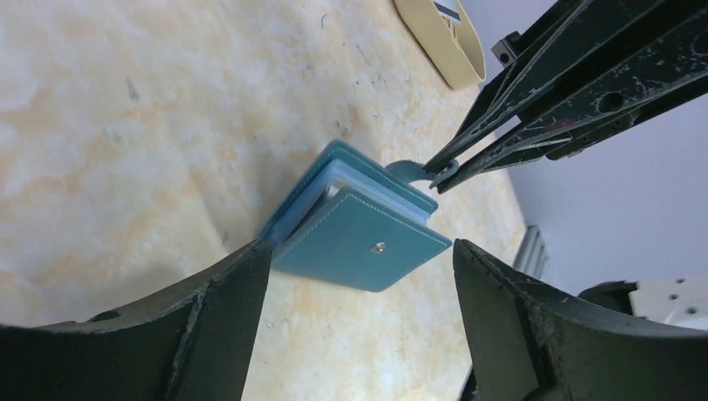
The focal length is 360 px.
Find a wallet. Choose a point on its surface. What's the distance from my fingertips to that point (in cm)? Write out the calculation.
Where the fingertips would meet: at (359, 247), depth ≈ 14.9 cm
Wallet: at (347, 234), depth ≈ 19.0 cm
Ahead = object depth - fingertip depth = 19.0 - 14.9 = 4.1 cm
Right of the fingertips ≈ -0.6 cm
Down from the fingertips ≈ -0.2 cm
Total distance = √(ahead² + right² + down²) = √(4.1² + (-0.6)² + (-0.2)²) = 4.1 cm
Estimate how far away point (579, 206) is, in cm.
69.5
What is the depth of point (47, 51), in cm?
14.3
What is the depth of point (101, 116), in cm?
15.3
